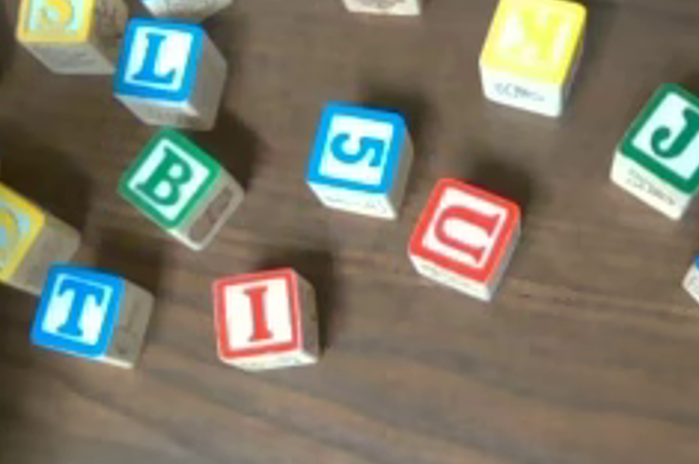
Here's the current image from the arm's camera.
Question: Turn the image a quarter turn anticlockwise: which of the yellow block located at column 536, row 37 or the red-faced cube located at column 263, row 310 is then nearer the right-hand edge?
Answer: The red-faced cube

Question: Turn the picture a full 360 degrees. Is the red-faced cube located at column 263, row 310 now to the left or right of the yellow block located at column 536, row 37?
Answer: Left

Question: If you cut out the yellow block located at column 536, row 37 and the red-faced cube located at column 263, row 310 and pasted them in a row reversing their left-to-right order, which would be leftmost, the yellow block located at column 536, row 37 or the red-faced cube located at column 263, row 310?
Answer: The yellow block

